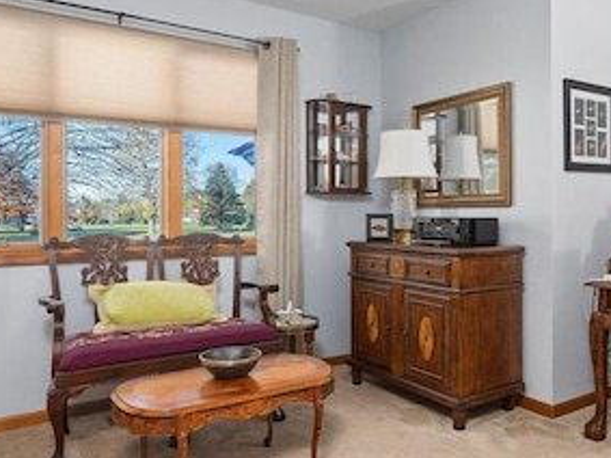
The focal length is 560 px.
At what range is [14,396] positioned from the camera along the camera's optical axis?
3.37 metres

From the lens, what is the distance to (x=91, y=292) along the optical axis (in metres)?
3.34

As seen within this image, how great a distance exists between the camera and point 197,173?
154 inches

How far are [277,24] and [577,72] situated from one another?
6.88 ft

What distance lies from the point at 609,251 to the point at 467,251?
1.11 meters

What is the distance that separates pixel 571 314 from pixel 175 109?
2.75 m

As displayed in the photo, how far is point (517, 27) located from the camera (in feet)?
10.6

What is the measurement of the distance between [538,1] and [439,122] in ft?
3.41

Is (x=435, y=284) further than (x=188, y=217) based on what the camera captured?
No

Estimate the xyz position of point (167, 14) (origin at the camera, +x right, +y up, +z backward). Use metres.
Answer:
(-0.83, 1.36, -3.68)

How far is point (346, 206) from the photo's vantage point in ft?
14.4

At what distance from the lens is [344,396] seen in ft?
11.8

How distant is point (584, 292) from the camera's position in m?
3.22

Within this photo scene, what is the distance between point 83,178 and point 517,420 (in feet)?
9.50

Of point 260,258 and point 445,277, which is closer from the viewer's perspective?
point 445,277

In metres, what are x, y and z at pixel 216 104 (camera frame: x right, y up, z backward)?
(-0.55, 0.83, -3.86)

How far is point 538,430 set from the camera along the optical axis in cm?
288

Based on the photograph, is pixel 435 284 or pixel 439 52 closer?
pixel 435 284

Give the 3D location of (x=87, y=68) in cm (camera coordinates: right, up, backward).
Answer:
(-123, 94, -348)

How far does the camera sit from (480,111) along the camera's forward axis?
352 cm

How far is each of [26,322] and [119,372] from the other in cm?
87
